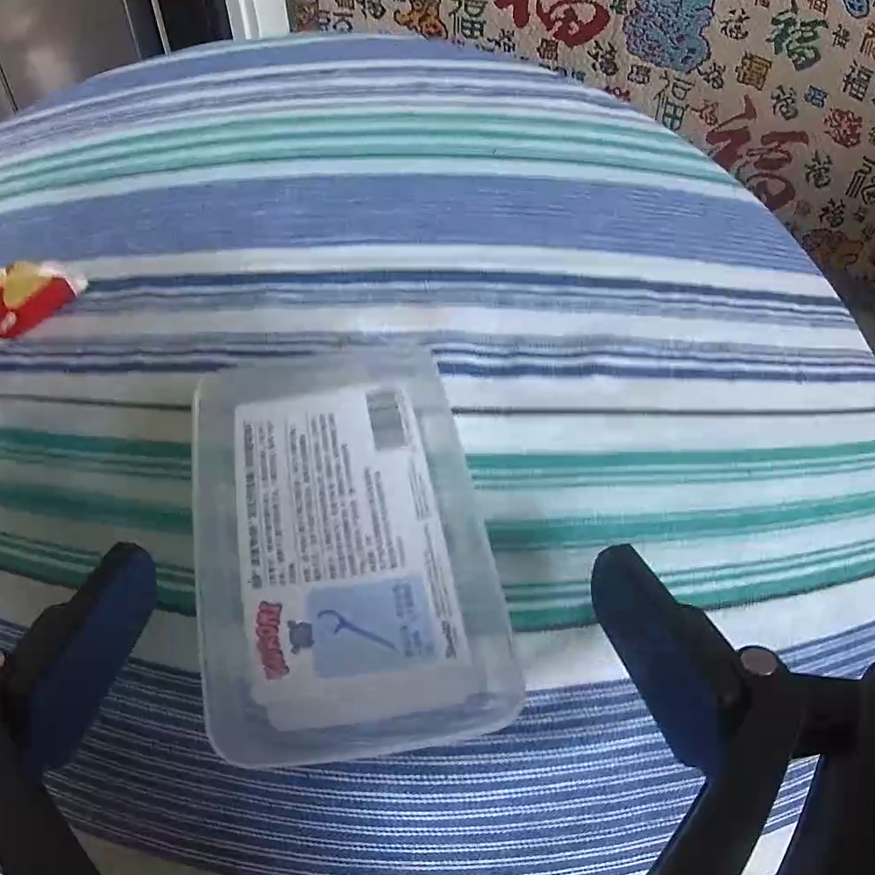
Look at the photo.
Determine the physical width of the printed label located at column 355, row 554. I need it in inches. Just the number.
1.9

